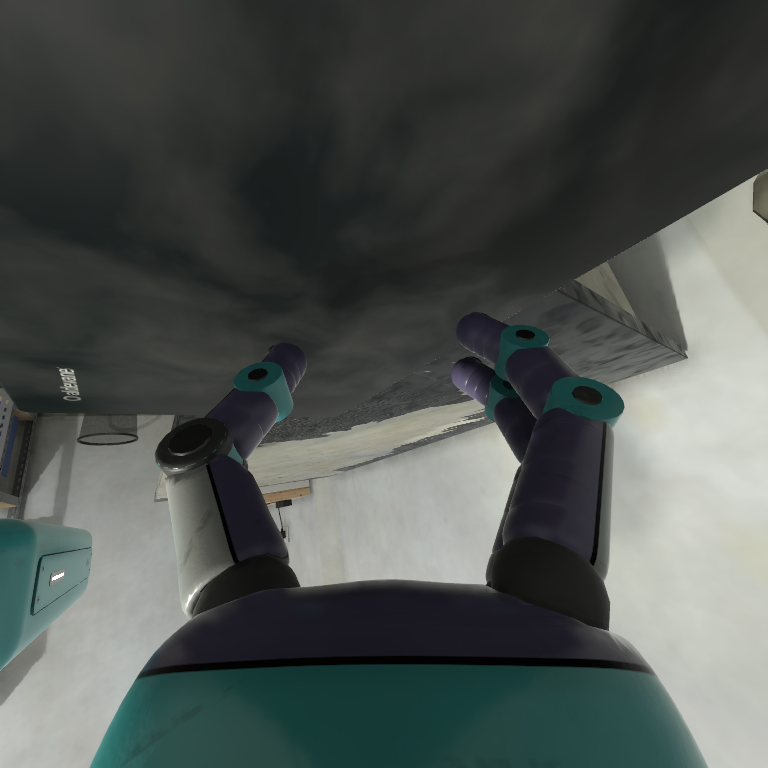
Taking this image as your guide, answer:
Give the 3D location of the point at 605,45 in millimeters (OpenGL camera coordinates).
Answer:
(51, 77, -70)

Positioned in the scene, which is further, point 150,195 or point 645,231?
point 645,231

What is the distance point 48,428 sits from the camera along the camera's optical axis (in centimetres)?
176.9

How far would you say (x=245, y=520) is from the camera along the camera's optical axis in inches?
2.40

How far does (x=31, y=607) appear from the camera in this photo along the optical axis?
6.79 inches

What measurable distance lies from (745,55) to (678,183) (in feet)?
0.130

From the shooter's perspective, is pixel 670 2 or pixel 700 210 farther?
pixel 700 210

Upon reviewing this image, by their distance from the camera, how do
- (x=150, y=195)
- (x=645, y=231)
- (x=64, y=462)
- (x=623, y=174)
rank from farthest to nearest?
(x=64, y=462) > (x=645, y=231) > (x=623, y=174) > (x=150, y=195)

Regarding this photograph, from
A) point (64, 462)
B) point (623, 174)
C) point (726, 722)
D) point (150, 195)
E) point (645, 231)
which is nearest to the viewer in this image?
point (150, 195)

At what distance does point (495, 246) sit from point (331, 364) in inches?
4.76

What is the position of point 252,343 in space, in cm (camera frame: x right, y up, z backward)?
(-7.0, 2.2, -16.2)

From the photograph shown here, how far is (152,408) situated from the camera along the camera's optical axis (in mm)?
219

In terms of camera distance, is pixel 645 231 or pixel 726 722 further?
pixel 726 722

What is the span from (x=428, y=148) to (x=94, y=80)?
7.4cm

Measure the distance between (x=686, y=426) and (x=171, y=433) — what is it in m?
0.692

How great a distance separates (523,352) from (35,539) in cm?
27.7

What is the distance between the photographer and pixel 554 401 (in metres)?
0.070

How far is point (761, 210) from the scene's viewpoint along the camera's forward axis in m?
0.440

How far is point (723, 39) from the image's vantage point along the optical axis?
7.2cm

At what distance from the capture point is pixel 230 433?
0.081 meters

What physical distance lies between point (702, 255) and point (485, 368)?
0.642 metres

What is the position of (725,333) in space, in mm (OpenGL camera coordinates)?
(525, 78, -467)

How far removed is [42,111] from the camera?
0.063 metres
